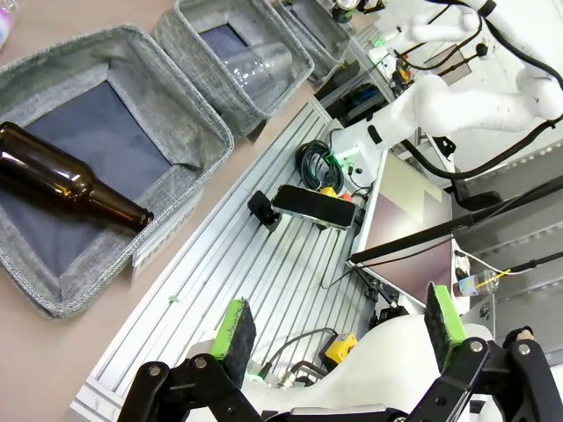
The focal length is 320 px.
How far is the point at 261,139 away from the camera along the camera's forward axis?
1.832 ft

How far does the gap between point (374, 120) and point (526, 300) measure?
2622mm

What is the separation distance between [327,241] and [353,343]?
28.0cm

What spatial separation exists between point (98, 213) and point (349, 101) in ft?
8.22

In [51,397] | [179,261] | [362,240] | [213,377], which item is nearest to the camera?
[213,377]

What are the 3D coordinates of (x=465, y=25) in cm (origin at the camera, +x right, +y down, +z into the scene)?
(99.9, -103.0, 130.4)

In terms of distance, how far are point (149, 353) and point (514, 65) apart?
322.6 cm

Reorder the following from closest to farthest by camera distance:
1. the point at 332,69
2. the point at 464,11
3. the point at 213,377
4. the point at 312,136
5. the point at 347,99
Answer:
1. the point at 213,377
2. the point at 332,69
3. the point at 312,136
4. the point at 464,11
5. the point at 347,99

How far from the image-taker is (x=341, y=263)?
0.84 m

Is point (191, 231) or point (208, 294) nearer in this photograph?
point (191, 231)

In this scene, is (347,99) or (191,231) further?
(347,99)

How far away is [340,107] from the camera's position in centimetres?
251.1

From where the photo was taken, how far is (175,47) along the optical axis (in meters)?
0.38

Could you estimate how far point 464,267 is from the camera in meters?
1.20

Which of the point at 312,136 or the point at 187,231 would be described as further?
the point at 312,136

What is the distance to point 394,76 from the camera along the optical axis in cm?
183.0

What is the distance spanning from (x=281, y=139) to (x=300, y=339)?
502 millimetres

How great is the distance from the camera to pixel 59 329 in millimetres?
244

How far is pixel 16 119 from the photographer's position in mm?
253

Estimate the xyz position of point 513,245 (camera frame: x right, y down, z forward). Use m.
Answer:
(2.307, 0.298, 2.580)

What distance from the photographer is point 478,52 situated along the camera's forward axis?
161.3 cm

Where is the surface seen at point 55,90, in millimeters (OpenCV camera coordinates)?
(-271, -150, 294)

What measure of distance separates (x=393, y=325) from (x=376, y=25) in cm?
277.1
